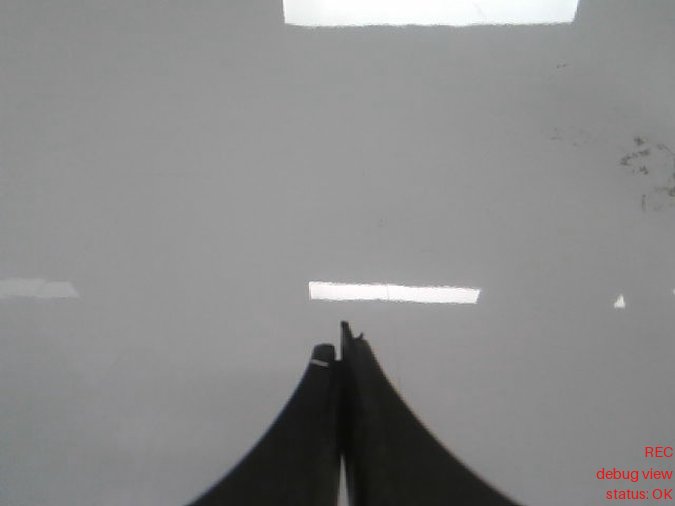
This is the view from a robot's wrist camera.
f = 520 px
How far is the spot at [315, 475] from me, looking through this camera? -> 6.8 cm
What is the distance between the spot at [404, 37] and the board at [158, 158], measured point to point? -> 20.6 cm
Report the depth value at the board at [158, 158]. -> 39.0 cm
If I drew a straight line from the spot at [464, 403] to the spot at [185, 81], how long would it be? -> 31.1 cm
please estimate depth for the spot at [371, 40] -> 39.6 cm
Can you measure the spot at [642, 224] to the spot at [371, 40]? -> 23.7 cm
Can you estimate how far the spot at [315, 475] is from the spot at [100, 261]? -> 35.5 cm
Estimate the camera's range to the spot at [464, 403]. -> 35.7 cm
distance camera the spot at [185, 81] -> 39.8 cm
